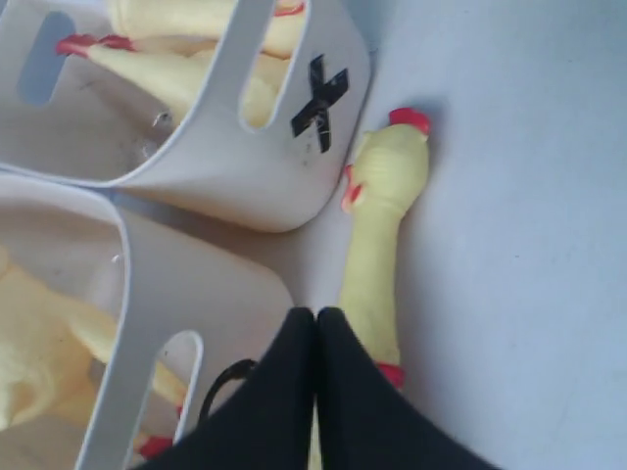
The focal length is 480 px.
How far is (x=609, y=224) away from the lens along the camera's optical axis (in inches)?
9.33

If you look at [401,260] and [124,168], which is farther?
[124,168]

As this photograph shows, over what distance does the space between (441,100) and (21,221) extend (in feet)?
1.01

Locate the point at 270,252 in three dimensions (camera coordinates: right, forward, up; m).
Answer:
(-0.030, 0.346, -0.028)

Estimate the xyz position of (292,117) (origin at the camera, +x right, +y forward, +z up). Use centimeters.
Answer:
(-1.1, 26.6, 5.3)

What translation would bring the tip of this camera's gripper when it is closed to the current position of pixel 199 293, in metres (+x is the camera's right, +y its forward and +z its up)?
(-0.056, 0.112, -0.006)

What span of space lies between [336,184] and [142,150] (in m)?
0.21

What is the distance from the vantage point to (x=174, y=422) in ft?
1.13

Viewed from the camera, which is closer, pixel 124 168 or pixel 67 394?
pixel 67 394

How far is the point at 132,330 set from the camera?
0.20m

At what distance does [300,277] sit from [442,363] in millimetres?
108

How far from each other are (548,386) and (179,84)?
0.27m

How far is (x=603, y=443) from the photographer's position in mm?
214

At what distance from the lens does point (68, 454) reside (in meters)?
0.33

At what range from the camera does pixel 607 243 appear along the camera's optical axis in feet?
0.77

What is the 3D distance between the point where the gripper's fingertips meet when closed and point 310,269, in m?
0.20

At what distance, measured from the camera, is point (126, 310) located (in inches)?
7.71

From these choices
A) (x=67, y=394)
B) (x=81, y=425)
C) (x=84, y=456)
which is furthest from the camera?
(x=81, y=425)

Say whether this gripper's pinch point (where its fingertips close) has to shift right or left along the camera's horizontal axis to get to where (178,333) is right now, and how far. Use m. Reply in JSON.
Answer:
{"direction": "left", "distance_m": 0.062}

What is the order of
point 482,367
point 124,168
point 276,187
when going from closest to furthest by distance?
point 482,367 < point 276,187 < point 124,168

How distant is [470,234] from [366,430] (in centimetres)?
22.1

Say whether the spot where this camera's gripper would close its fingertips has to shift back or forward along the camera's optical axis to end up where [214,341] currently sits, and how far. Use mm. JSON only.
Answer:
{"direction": "forward", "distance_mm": 118}

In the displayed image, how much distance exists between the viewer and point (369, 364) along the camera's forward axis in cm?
8.8

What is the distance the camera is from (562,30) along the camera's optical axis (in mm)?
277

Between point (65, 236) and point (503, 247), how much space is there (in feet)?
1.07

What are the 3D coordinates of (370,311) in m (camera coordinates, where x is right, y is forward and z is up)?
(0.029, 0.242, -0.049)

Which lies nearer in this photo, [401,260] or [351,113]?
[401,260]
